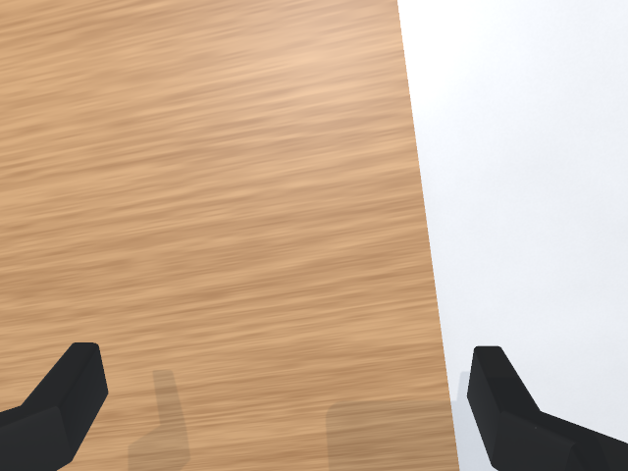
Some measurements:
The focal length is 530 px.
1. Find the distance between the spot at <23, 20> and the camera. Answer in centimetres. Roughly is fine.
15
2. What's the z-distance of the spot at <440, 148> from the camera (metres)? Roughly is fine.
0.17
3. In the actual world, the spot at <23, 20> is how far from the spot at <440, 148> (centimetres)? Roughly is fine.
13
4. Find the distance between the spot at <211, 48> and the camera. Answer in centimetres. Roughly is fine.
15
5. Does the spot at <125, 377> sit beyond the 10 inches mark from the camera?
no
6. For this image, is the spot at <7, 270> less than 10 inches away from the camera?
yes
